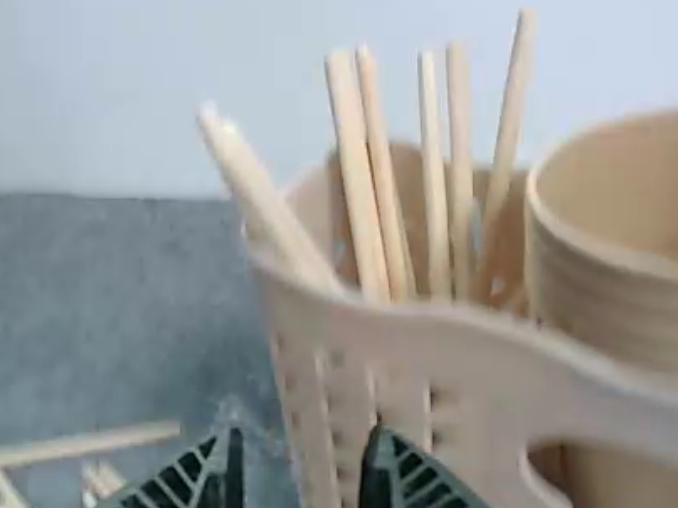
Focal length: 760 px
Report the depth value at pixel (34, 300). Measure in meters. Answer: ~0.451 m
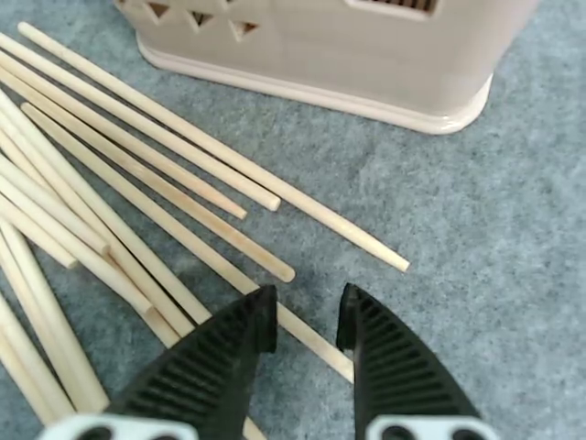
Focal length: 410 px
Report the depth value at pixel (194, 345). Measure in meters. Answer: ~0.095 m
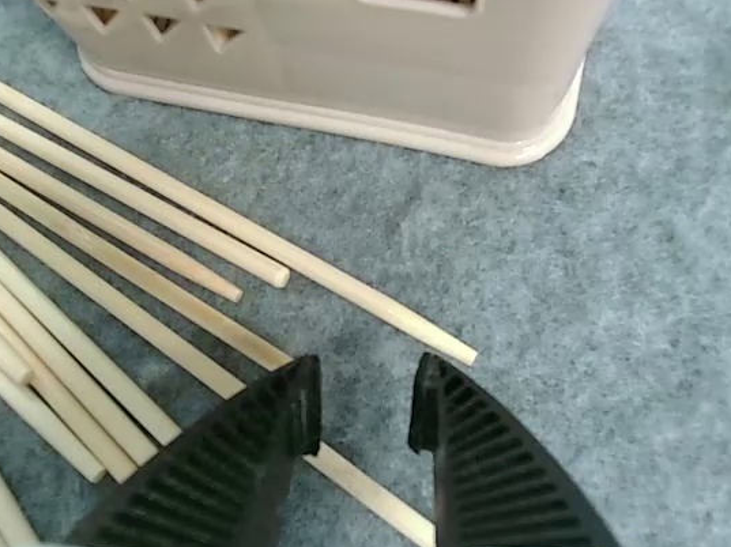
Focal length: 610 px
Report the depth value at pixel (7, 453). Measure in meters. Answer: ~0.153 m
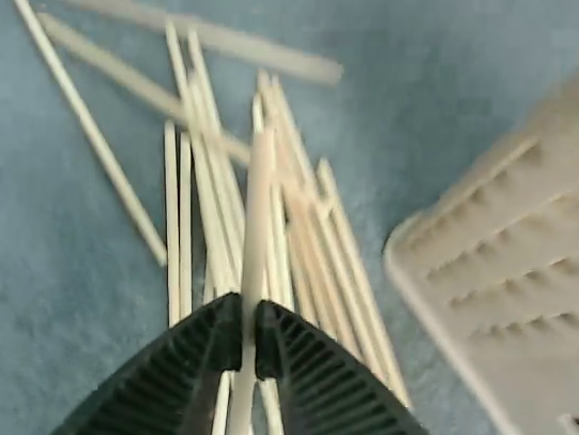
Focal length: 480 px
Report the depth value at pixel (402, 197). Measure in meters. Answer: ~0.268 m
